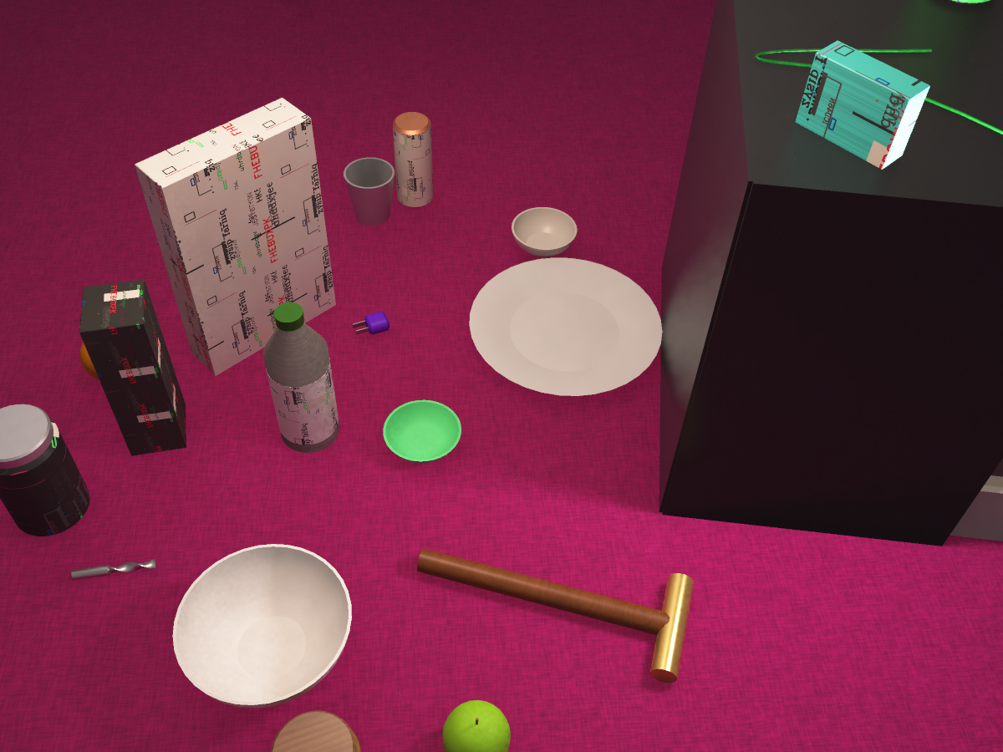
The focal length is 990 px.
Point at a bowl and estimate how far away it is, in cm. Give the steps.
Location: (422, 431)
Opposite edges: (383, 431), (460, 431)
Apparent span = 460 - 383 = 77 px
Real span ~ 9.1 cm
Depth = focal length * real span / apparent span = 990 * 9.1 / 77 = 117.0 cm
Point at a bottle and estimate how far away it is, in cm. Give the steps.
Location: (301, 382)
Opposite edges: (269, 383), (331, 370)
Apparent span = sqrt((331 - 269)**2 + (383 - 370)**2) = 63 px
Real span ~ 6.8 cm
Depth = focal length * real span / apparent span = 990 * 6.8 / 63 = 106.9 cm
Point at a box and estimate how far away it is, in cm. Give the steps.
Location: (241, 230)
Opposite edges: (165, 262), (323, 214)
Apparent span = sqrt((323 - 165)**2 + (262 - 214)**2) = 165 px
Real span ~ 19.4 cm
Depth = focal length * real span / apparent span = 990 * 19.4 / 165 = 116.4 cm
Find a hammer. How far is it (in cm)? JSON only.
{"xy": [582, 603], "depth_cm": 100.3}
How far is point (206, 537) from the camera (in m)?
1.07
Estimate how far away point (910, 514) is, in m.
1.05
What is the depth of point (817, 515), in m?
1.07
